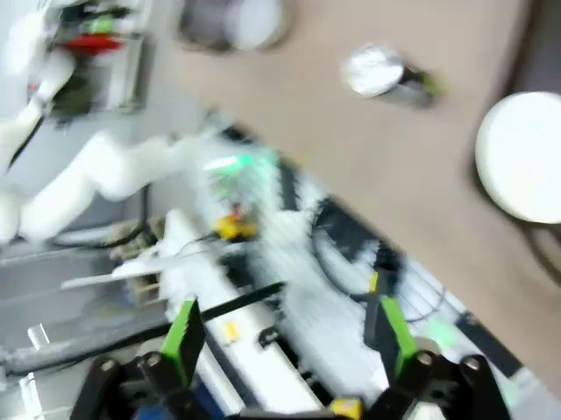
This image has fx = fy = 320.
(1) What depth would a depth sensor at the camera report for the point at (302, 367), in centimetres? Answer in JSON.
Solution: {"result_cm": 81.3}
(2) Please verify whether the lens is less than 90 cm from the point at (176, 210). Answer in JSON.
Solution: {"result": false}
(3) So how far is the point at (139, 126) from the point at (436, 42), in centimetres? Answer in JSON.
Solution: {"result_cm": 429.9}
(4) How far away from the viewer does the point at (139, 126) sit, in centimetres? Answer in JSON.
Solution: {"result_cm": 388.6}
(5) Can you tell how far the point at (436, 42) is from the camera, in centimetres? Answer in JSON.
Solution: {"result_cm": 30.6}
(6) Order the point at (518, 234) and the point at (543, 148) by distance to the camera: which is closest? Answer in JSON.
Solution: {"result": "point at (543, 148)"}
